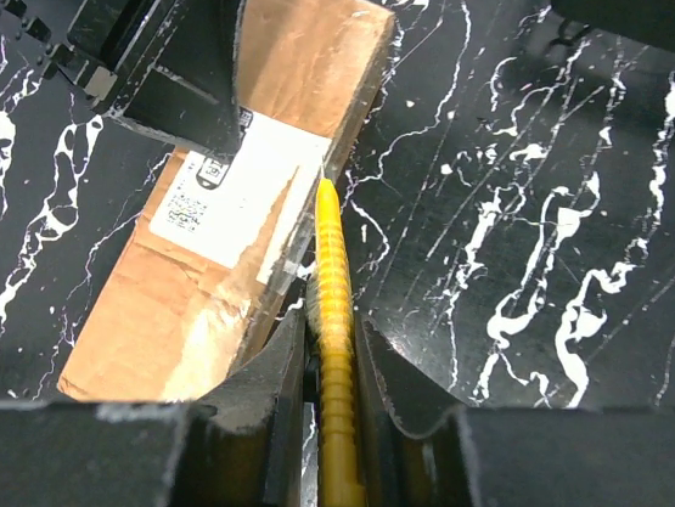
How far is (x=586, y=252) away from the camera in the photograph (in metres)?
0.287

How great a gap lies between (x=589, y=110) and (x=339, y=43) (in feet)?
0.563

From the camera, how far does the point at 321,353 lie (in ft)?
0.396

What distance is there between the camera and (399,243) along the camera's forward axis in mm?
291

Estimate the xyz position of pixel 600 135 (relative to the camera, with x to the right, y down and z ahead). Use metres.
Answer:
(0.165, -0.074, 0.299)

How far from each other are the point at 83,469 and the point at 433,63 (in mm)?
321

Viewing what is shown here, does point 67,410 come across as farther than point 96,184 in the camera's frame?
No

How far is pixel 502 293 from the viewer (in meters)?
0.284

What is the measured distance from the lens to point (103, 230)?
11.74 inches

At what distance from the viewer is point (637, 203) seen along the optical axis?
291 millimetres

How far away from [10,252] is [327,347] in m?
0.271

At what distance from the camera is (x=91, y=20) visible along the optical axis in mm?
139

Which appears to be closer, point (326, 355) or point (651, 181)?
point (326, 355)

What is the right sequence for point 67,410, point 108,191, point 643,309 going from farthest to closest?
point 108,191
point 643,309
point 67,410

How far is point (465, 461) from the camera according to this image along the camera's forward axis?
1.25 inches

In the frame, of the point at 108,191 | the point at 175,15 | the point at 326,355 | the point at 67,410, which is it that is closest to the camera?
the point at 67,410

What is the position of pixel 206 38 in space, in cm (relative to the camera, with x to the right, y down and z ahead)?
(-5.0, -8.2, 18.2)

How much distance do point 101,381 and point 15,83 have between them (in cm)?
22.9

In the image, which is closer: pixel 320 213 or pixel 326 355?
pixel 326 355

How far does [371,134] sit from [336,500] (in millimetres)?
247

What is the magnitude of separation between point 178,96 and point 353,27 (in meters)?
0.100

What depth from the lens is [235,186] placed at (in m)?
0.229

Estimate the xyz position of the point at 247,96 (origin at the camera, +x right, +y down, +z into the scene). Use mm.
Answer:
(-44, -77, 234)
